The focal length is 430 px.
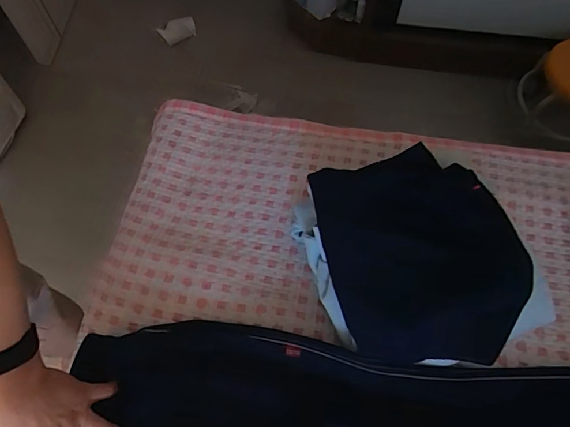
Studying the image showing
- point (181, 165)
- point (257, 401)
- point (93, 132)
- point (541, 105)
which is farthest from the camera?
point (93, 132)

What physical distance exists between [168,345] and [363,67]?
4.077 feet

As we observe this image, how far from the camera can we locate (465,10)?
4.334 ft

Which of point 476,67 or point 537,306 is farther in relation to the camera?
point 476,67

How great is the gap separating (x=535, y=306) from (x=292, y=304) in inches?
12.19

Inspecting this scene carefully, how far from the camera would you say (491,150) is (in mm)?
713

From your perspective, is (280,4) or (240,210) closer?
(240,210)

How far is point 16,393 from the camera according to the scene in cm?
39.8

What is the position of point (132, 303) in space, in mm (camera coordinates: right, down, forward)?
(-199, 118, 560)

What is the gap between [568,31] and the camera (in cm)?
127.3

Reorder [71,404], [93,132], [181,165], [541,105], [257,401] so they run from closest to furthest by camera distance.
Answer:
[71,404] → [257,401] → [181,165] → [541,105] → [93,132]

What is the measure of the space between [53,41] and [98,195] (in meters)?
0.537

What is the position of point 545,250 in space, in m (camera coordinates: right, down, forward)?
(0.383, 0.055, 0.627)

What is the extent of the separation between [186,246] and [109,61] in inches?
46.22

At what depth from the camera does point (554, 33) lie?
4.226 feet

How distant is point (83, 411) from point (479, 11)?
144.4cm

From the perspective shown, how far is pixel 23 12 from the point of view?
1323 mm

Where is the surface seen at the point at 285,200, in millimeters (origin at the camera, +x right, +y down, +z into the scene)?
(0, -20, 649)

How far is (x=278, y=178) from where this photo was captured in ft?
2.181

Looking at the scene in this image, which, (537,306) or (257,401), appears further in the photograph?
(537,306)

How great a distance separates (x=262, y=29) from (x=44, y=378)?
4.867 ft

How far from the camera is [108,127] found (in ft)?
4.653

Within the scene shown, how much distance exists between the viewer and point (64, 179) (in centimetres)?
141.0
